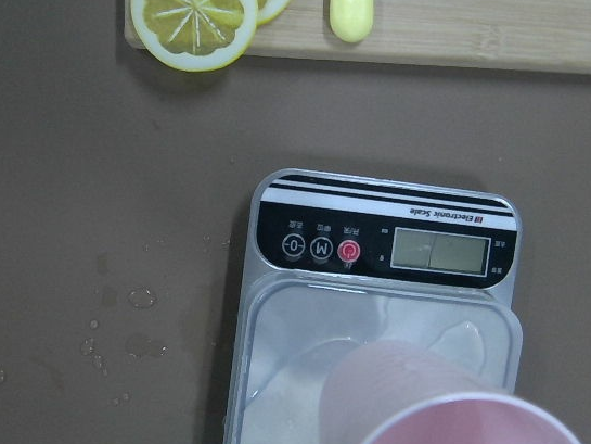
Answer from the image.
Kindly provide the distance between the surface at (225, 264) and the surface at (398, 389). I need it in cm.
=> About 12.5 centimeters apart.
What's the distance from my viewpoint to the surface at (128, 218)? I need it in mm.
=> Maybe 264 millimeters.
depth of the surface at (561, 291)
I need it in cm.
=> I'd say 30.6 centimeters.
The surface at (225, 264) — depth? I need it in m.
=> The depth is 0.274 meters.
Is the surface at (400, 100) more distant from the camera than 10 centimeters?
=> Yes
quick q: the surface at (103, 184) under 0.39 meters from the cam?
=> Yes
